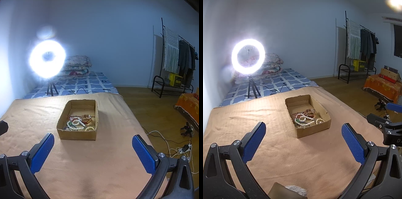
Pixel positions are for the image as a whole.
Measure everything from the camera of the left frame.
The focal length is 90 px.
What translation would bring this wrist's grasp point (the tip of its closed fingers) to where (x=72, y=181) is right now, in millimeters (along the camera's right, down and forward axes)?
(-74, 216, 81)

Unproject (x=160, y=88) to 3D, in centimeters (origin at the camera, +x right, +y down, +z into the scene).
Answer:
(156.1, -31.0, 204.9)

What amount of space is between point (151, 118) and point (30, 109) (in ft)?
4.228

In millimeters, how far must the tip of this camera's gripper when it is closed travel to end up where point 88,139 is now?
274

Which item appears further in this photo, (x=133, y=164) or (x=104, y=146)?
(x=104, y=146)

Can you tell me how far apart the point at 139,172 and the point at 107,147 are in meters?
0.170

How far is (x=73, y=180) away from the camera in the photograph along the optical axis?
8.27 inches

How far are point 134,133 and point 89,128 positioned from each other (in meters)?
0.218

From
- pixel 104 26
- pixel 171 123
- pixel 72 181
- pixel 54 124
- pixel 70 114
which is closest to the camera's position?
pixel 72 181

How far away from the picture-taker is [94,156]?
30.4 centimetres

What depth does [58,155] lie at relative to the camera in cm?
29.3

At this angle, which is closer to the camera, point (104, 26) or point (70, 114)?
point (70, 114)

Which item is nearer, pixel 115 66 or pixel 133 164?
pixel 133 164

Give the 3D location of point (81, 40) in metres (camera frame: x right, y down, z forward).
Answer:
(-0.300, -1.096, 1.472)

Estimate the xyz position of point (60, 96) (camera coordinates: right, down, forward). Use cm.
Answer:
(-33.2, -3.1, 74.7)

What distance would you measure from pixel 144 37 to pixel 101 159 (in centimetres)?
224.2

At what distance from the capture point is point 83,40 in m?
1.482

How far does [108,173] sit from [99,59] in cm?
177.1

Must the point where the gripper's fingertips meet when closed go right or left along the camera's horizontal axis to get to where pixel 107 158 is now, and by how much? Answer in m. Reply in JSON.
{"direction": "right", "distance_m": 0.041}

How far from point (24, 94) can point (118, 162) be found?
43.16 inches

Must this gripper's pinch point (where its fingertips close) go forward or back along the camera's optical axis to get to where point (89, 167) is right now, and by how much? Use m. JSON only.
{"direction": "forward", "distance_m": 0.136}

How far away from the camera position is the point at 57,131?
0.406 meters

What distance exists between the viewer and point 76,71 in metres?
1.275

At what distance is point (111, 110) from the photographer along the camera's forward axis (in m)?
0.593

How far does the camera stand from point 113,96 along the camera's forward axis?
2.516ft

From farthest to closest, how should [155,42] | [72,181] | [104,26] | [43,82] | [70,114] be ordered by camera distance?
[155,42], [104,26], [43,82], [70,114], [72,181]

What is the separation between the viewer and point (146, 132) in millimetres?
848
